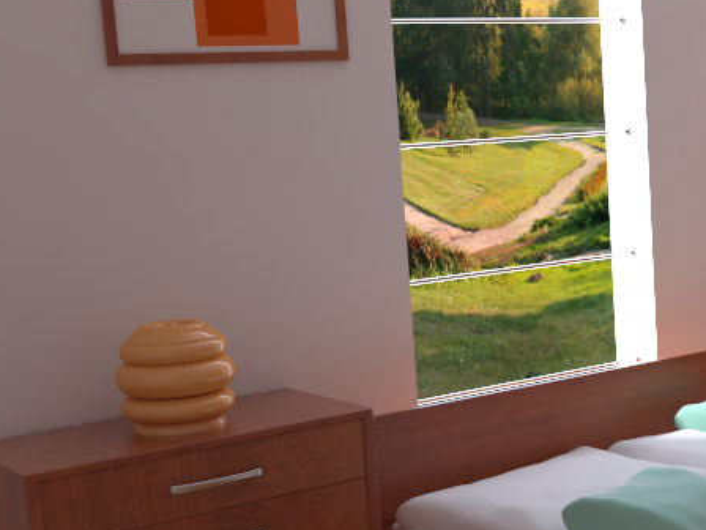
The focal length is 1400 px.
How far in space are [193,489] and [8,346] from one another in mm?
568

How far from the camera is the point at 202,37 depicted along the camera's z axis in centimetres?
343

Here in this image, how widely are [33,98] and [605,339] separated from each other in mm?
3933

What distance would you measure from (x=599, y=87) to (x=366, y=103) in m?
3.06

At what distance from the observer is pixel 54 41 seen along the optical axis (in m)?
3.25

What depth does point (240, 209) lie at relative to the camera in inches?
138

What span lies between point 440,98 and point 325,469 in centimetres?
331

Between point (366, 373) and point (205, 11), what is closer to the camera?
point (205, 11)

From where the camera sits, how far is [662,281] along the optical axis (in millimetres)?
4249

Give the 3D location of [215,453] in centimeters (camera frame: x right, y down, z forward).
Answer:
(-30, 41, 304)

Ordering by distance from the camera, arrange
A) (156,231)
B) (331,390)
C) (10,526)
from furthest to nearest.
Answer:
1. (331,390)
2. (156,231)
3. (10,526)

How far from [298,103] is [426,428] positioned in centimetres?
88

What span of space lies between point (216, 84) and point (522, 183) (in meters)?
3.15

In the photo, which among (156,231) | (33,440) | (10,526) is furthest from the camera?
(156,231)

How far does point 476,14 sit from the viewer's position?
628 cm

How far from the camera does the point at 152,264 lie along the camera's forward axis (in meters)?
3.39

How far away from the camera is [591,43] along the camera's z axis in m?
6.47

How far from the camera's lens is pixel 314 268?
3.62 metres

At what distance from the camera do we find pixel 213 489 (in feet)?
9.98

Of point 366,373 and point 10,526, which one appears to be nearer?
point 10,526

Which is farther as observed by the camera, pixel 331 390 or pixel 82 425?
pixel 331 390

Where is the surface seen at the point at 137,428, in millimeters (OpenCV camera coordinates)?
(-475, 363, 3149)

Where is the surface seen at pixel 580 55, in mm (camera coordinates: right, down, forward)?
(1056, -969, 6456)
